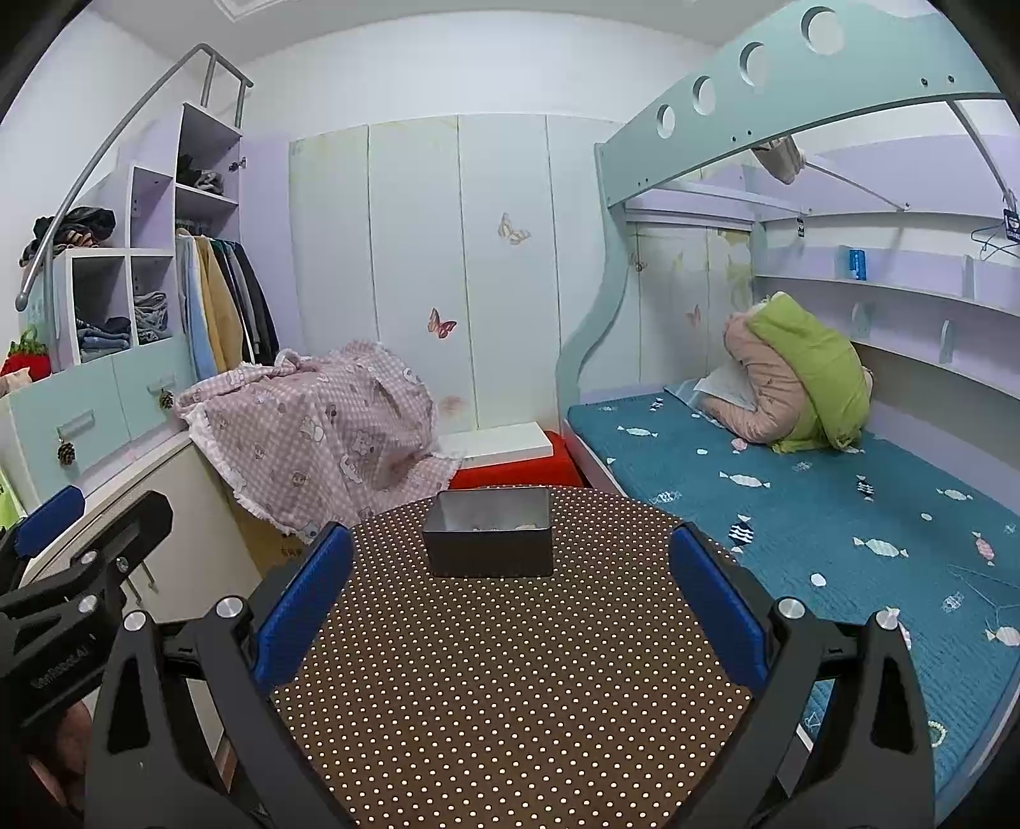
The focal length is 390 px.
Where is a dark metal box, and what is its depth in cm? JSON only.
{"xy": [488, 531], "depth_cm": 40.2}
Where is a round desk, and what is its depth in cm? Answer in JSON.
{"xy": [510, 670], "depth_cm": 29.6}
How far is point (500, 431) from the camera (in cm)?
173.9
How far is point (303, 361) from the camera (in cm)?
132.2
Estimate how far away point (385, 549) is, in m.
0.488
